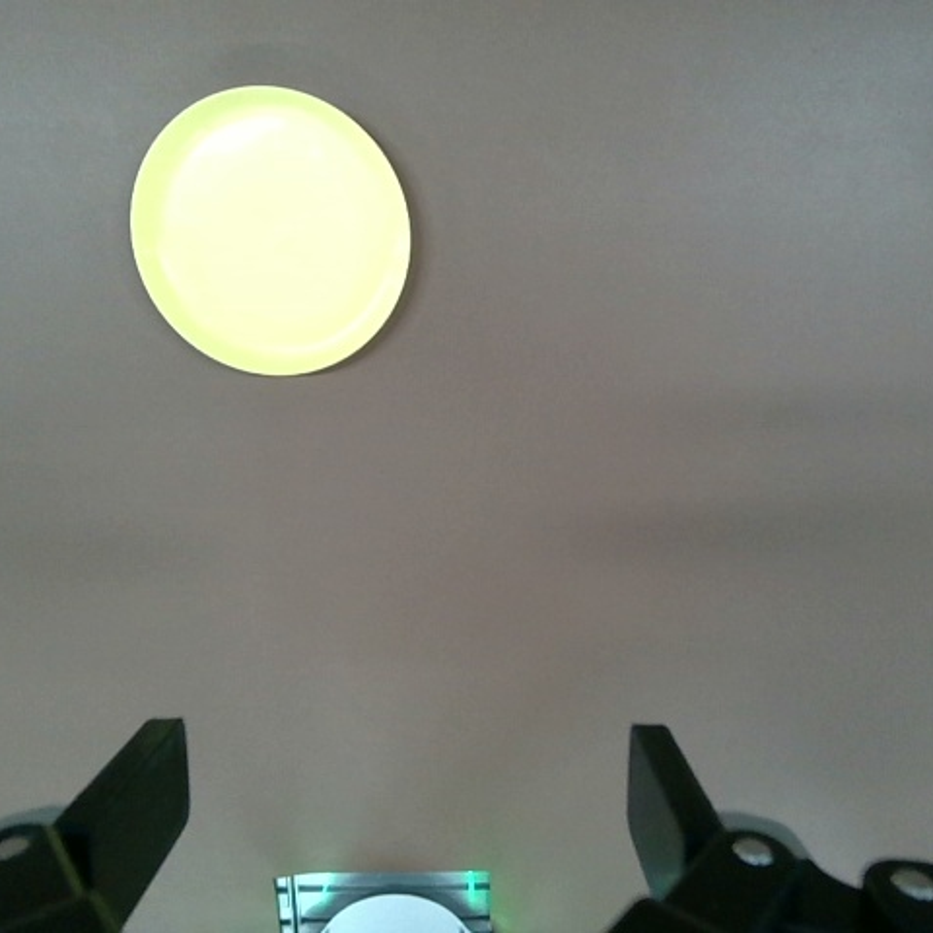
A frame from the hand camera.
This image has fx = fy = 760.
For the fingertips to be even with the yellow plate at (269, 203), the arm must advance 0.37m.
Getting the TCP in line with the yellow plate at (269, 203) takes 0.12m left and 0.20m up.
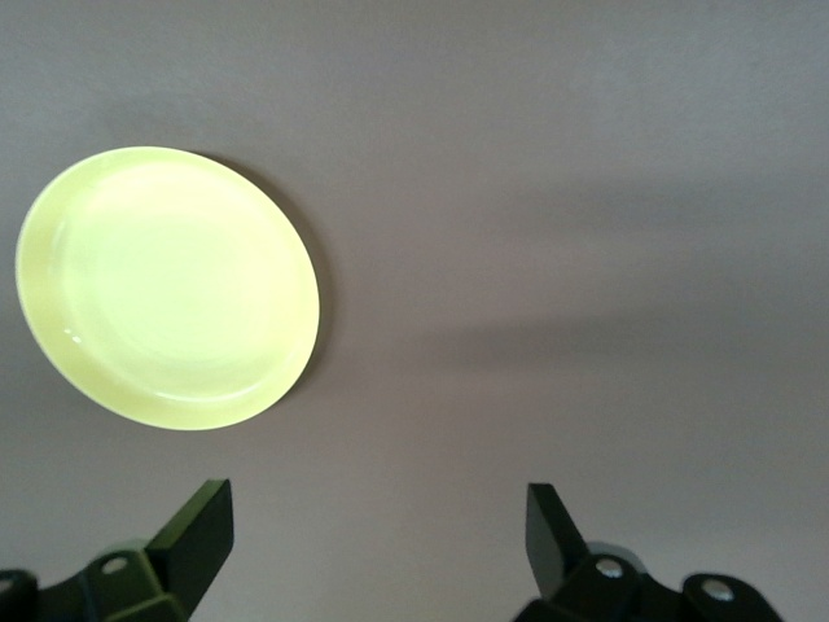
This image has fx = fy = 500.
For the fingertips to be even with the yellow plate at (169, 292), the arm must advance 0.17m.
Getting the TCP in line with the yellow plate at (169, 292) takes 0.15m left and 0.05m up.
